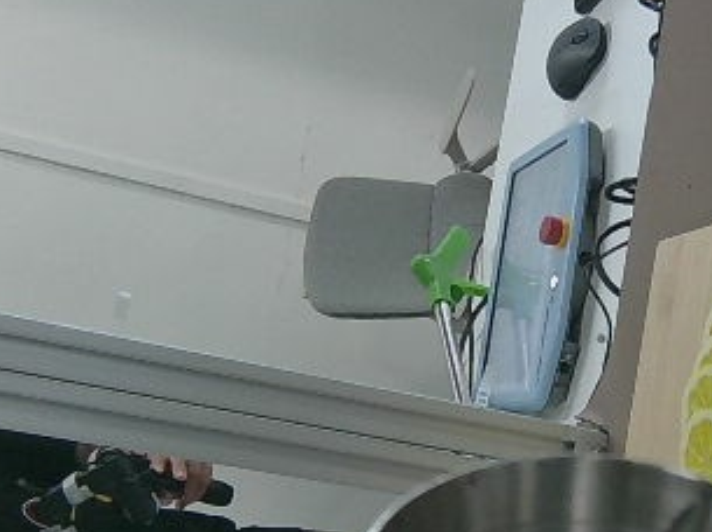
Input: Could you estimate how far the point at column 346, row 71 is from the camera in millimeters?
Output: 2736 mm.
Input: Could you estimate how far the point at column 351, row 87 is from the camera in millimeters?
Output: 2734 mm.
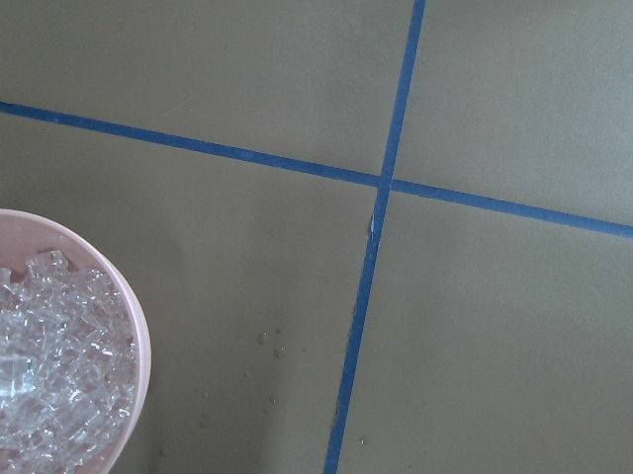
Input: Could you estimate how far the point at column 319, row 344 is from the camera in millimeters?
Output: 371 mm.
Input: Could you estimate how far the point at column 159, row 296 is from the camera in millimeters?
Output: 375 mm.
